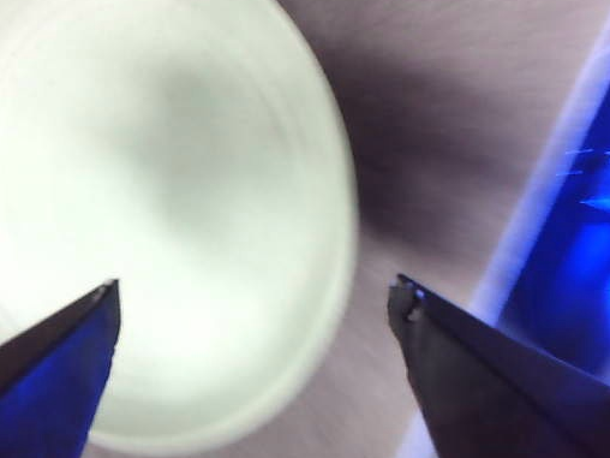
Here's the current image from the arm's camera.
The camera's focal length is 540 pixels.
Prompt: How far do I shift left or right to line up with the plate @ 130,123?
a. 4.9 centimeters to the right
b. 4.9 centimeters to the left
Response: b. 4.9 centimeters to the left

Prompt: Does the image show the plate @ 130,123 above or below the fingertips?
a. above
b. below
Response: a. above

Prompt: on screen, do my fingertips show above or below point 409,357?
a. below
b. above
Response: b. above

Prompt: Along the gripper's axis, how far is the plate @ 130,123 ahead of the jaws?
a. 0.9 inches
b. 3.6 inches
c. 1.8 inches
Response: b. 3.6 inches

